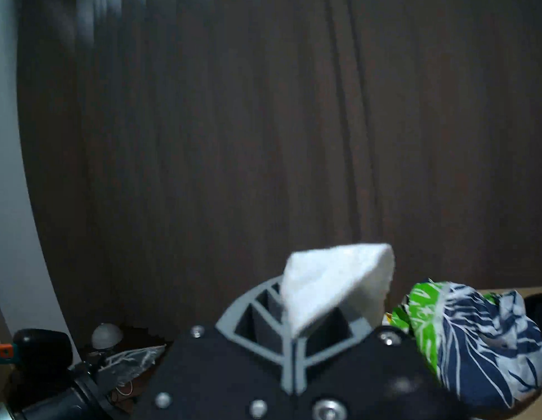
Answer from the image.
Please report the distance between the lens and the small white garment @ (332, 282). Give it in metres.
0.093 metres
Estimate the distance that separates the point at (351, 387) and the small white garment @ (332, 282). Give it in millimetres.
40 millimetres
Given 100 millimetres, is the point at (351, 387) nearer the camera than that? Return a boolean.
true
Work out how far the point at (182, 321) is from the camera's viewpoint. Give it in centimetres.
164.2 centimetres
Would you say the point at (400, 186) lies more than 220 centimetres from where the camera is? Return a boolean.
false
